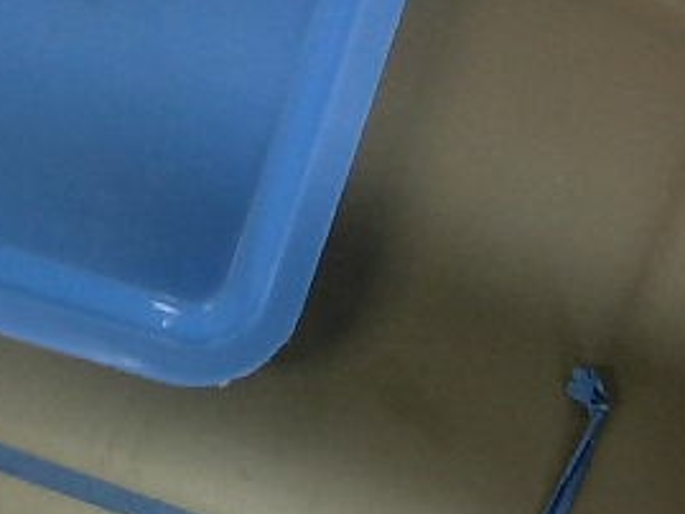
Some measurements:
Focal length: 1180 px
> Is the tray at (34, 85) in excess of 40 in from the lens? Write 1 for yes and 0 for no.
0
> please estimate depth for the spot at (235, 260)
(in inches)
17.0 in.
> What's the depth to the spot at (108, 133) in inches?
16.5 in.
> camera to the spot at (528, 405) distance pls
(in inches)
18.1 in.
